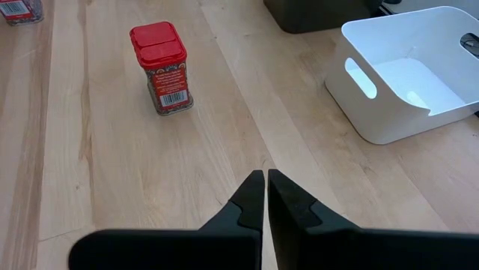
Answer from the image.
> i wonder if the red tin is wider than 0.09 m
No.
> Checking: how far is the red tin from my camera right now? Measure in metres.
0.239
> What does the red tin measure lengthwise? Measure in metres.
0.100
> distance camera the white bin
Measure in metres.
0.284
